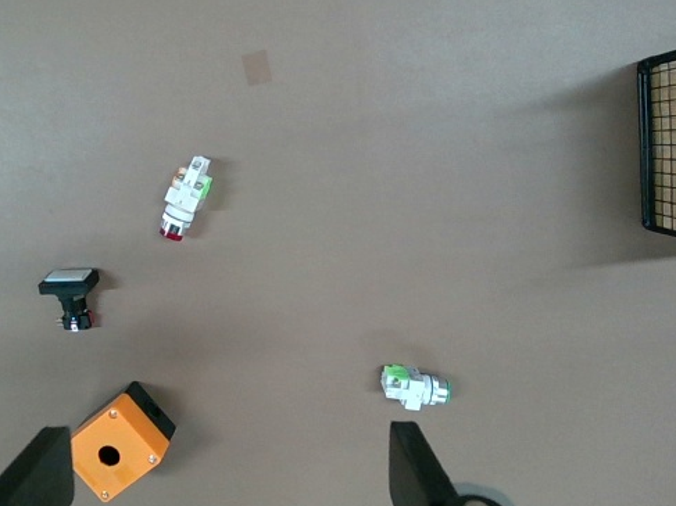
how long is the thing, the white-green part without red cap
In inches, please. 3 in
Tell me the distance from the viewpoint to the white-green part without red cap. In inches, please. 20 in
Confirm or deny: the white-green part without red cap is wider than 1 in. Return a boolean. true
